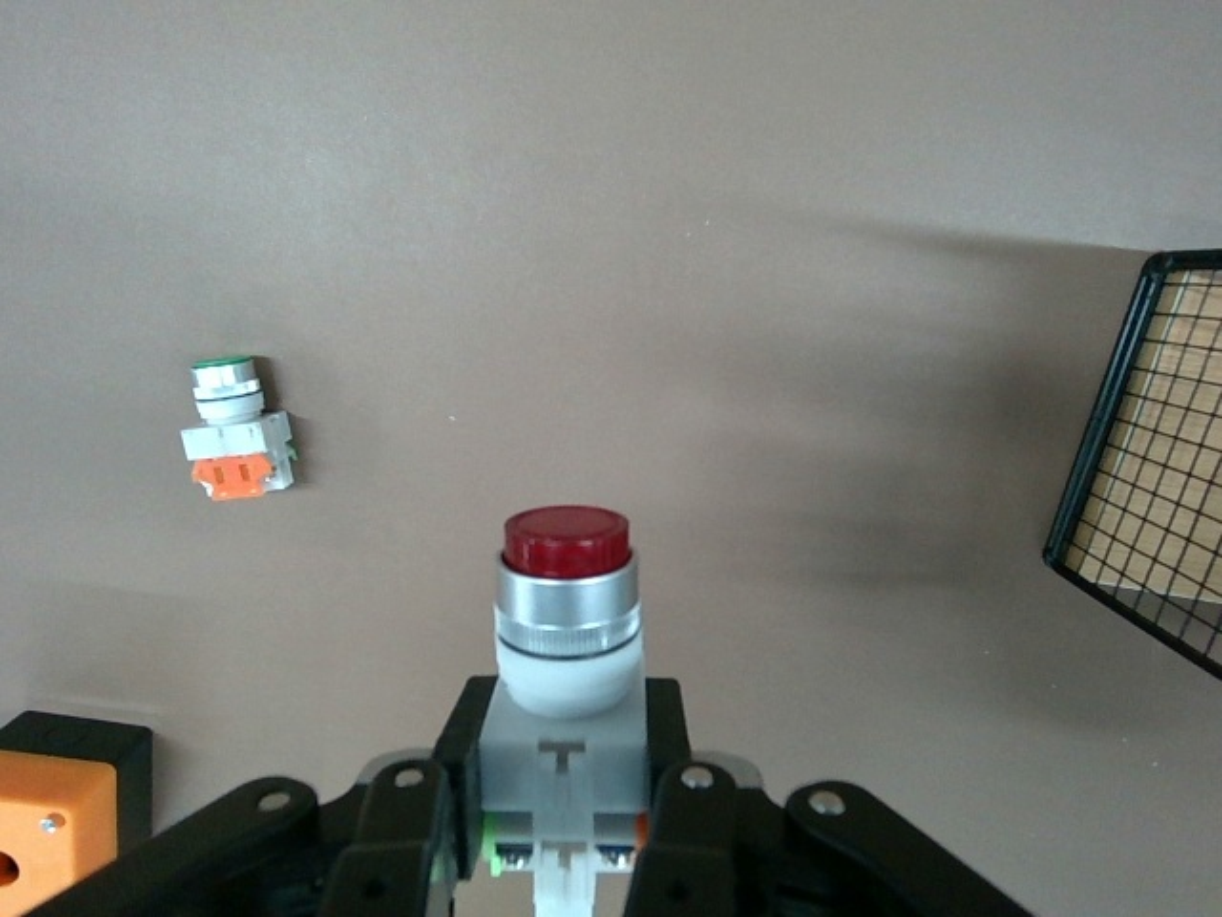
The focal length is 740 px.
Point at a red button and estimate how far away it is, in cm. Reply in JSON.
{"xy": [554, 543], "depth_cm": 13.0}
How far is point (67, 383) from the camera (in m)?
0.351
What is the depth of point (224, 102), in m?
0.319
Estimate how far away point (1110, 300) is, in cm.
34.5
